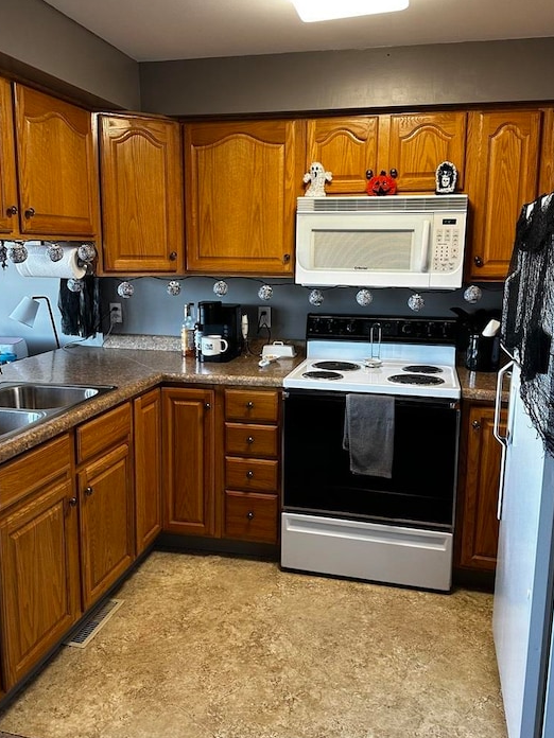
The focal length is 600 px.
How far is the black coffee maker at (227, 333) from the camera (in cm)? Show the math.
Edge pixels: (218, 301), (218, 362)
Actual size: about 31.5 cm
Size in the image = 362 - 301 = 61 px
Depth = focal length * actual size / size in the image = 600 * 31.5 / 61 = 309.8 cm
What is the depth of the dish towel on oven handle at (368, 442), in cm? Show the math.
Edge pixels: (372, 394), (367, 477)
Actual size: about 35.3 cm
Size in the image = sqrt((372 - 367)^2 + (477 - 394)^2) = 83 px
Depth = focal length * actual size / size in the image = 600 * 35.3 / 83 = 255.2 cm
